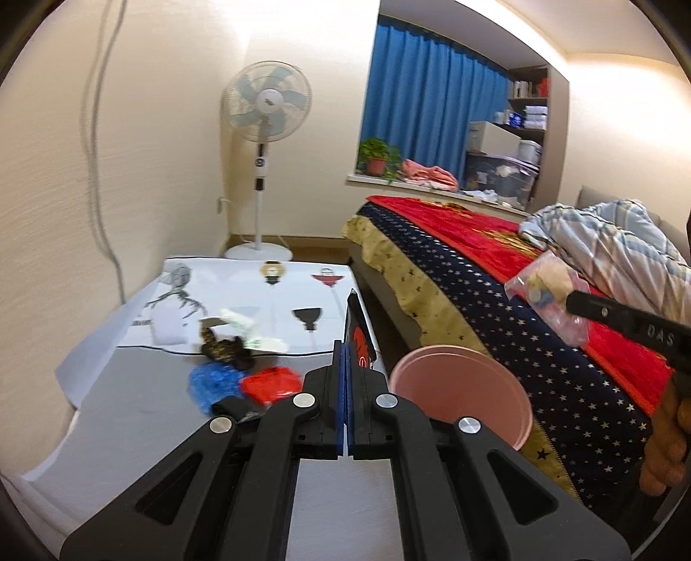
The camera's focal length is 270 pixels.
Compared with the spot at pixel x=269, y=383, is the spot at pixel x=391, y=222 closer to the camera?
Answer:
no
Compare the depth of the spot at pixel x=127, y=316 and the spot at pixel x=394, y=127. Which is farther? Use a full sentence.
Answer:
Between the spot at pixel x=127, y=316 and the spot at pixel x=394, y=127, the greater distance from the camera belongs to the spot at pixel x=394, y=127.
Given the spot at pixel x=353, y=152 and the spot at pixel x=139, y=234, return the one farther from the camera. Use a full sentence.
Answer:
Between the spot at pixel x=139, y=234 and the spot at pixel x=353, y=152, the one that lies farther from the camera is the spot at pixel x=353, y=152.
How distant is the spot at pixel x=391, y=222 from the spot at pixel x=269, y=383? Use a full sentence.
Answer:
Measured in 3D, the distance from the spot at pixel x=269, y=383 to the spot at pixel x=391, y=222 is 75.6 cm.
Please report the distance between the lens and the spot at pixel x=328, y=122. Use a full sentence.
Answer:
The range from the camera to the spot at pixel x=328, y=122 is 141.4 cm.
